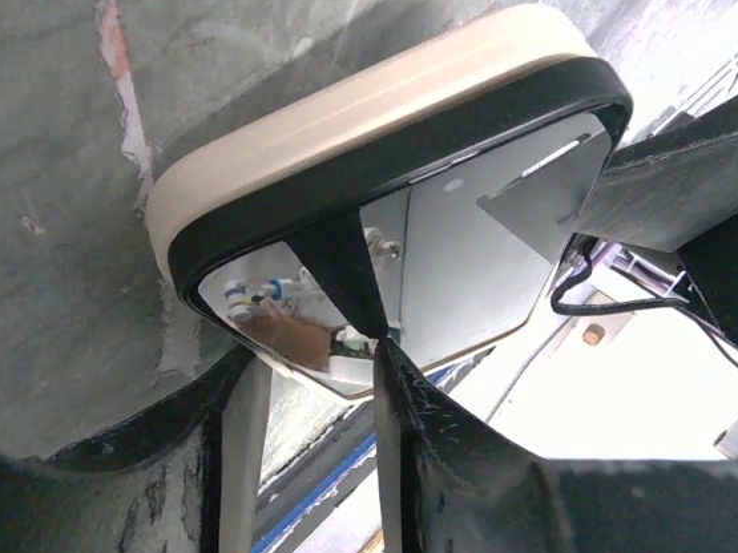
[request] What's the distance between point column 713, row 41 and point column 254, row 149 (mm)?
[reply] 421
[request] Which is the more faraway one, point column 363, row 160 or point column 713, row 41?
[reply] point column 713, row 41
[request] camera-to-point column 345, row 428 minus camera-to-point column 427, row 463 (mm)?
[reply] 194
